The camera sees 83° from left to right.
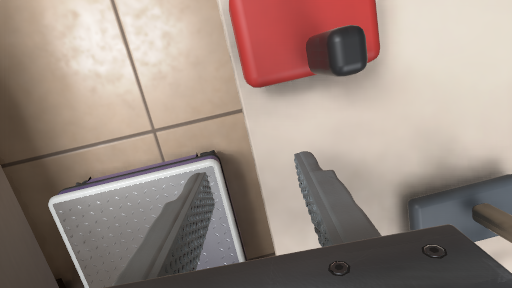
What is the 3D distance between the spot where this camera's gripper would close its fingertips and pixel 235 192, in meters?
0.924

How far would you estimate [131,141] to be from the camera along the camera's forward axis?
100.7 cm

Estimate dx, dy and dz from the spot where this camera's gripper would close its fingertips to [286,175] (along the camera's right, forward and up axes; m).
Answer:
(0.027, 0.060, -0.004)

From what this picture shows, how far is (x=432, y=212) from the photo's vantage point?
243 millimetres

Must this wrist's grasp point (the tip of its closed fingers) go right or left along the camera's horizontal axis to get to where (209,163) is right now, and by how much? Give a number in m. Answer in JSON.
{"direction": "left", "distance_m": 0.137}

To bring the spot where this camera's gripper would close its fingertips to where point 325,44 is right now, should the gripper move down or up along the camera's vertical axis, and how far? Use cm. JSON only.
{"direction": "up", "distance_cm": 6.8}

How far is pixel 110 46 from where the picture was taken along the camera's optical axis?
0.927 meters

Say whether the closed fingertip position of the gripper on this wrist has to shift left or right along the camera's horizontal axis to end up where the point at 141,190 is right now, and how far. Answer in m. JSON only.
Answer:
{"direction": "left", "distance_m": 0.339}

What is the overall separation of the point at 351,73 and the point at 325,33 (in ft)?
0.075

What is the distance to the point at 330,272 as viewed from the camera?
6.3cm

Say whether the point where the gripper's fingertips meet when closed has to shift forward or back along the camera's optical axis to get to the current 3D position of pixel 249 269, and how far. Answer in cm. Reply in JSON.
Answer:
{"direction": "back", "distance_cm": 11.5}

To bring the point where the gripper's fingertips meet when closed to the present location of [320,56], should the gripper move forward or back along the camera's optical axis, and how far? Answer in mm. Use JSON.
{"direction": "back", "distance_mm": 43}

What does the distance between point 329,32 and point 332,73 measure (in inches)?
0.71

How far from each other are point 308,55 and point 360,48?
0.127ft

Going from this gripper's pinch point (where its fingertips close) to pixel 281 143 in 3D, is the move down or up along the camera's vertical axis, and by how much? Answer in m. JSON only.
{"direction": "up", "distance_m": 0.023}

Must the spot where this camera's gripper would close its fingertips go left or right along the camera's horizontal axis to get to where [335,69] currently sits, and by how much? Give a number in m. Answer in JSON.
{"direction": "right", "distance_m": 0.038}

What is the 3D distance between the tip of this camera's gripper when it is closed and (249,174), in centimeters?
90.0

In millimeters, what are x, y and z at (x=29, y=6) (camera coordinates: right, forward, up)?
(-690, 878, 419)

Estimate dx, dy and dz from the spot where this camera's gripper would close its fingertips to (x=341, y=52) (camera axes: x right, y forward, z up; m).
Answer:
(0.039, -0.058, 0.063)

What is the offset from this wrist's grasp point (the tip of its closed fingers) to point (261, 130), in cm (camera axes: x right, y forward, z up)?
(0.6, 4.8, 3.4)
